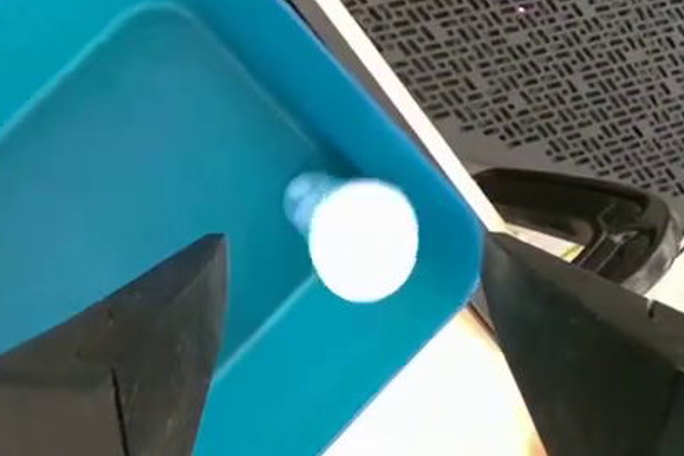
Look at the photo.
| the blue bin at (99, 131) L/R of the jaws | left |
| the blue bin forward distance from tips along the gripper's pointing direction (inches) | 3 |
